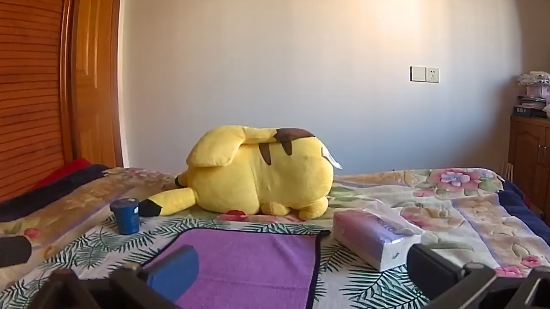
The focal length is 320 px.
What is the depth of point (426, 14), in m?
1.515
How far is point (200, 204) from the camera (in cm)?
74.9
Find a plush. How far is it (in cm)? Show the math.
Position in the image: (273, 171)
Edge pixels: (239, 210), (241, 126)
Size in pixels = √((241 − 239)² + (210 − 126)²) = 84 px
Real size ≈ 21.2 cm
Distance = focal length × real size / size in pixels = 320 × 21.2 / 84 = 80.8 cm
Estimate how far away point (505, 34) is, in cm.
146.6
